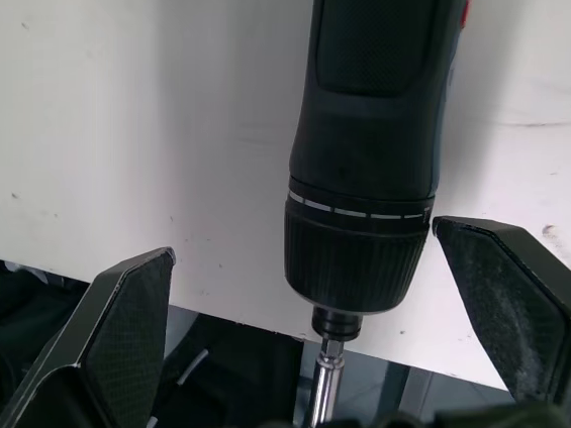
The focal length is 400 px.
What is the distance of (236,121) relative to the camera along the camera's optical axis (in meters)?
0.135

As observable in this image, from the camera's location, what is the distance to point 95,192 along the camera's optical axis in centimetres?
15.7

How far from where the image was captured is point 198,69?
0.433ft

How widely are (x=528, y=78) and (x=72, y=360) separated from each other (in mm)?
129

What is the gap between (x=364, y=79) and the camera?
0.088 metres

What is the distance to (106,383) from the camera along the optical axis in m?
0.065

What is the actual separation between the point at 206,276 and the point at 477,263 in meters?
0.101

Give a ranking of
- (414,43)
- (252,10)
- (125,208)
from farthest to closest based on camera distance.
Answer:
(125,208)
(252,10)
(414,43)

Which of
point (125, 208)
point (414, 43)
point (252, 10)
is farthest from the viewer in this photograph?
point (125, 208)

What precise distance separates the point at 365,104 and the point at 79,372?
0.076m

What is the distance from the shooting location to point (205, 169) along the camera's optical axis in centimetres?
14.3

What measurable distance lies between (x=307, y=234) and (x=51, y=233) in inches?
4.97

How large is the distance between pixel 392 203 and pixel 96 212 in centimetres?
12.2

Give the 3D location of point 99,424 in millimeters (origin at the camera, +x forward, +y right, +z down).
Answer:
(63, -31, 35)

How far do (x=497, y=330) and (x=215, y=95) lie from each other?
0.107m

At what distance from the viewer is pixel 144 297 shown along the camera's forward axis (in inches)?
3.27

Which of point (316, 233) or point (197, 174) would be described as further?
point (197, 174)

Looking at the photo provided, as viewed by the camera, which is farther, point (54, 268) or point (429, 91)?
point (54, 268)

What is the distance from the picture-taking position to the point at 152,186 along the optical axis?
0.151 m

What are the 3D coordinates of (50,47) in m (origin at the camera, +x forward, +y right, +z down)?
(0.141, -0.087, -0.061)

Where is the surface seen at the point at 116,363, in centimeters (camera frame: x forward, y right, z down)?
(6.8, -3.0, 2.6)

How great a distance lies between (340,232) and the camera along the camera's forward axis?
9.8cm
